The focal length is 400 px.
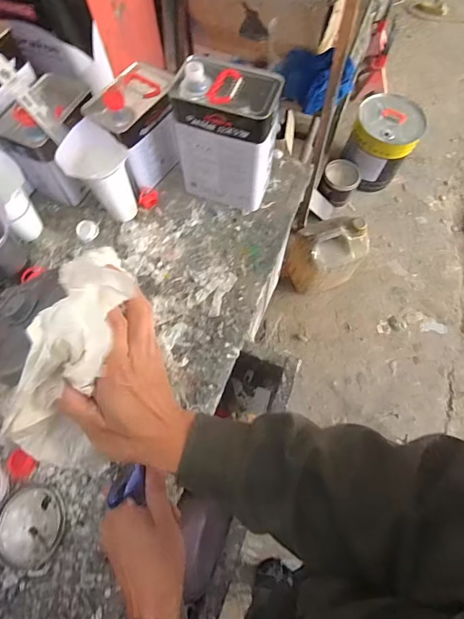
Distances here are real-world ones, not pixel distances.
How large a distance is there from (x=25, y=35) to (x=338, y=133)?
5.013ft

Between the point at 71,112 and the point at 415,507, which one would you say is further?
the point at 71,112

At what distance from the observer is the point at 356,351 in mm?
1562

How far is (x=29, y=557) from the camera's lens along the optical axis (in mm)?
619

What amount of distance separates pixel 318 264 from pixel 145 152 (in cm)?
77.8

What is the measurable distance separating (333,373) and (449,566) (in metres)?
1.231

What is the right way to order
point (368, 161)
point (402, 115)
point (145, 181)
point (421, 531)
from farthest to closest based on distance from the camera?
point (368, 161) > point (402, 115) > point (145, 181) > point (421, 531)

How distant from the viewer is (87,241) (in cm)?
78.3

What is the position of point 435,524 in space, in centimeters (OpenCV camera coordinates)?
(14.4, 14.6, 32.4)

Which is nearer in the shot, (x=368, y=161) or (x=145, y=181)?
(x=145, y=181)

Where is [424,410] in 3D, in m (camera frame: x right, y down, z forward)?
(0.675, 0.329, 1.520)

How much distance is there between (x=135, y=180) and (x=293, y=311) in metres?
0.952

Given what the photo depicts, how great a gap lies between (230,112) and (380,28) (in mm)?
1829

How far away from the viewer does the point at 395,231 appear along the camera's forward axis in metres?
1.712

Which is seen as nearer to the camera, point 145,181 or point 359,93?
point 145,181

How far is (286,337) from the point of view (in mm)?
1568

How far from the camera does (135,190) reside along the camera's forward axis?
2.579 ft

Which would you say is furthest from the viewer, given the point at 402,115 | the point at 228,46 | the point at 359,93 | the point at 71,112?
the point at 359,93

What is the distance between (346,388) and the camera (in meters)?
1.504

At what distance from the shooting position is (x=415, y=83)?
1878 mm

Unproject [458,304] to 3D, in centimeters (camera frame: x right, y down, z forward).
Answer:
(88.5, -4.1, 161.5)

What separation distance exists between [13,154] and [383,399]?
1.386m

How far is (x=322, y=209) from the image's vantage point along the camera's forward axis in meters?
1.678
